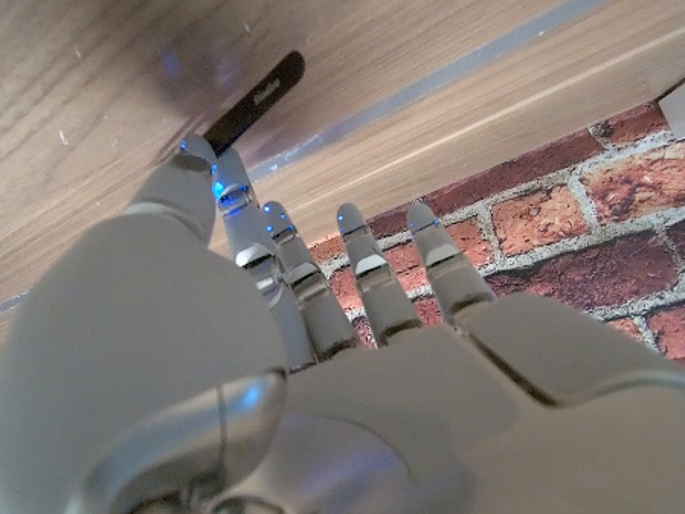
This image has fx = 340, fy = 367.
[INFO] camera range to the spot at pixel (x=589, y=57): 9.4 inches.
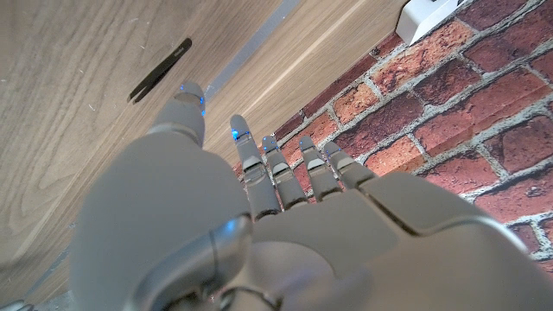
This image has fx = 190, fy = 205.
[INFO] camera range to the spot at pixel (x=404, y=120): 14.2 inches.
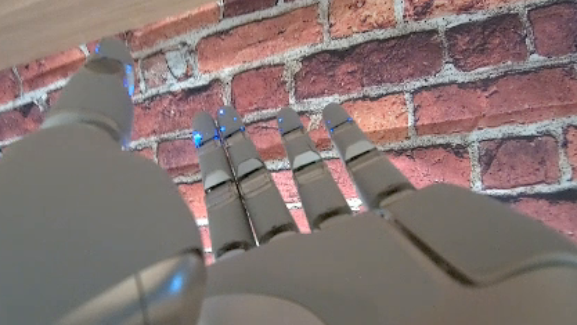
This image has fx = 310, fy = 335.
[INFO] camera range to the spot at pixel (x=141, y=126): 19.0 inches.
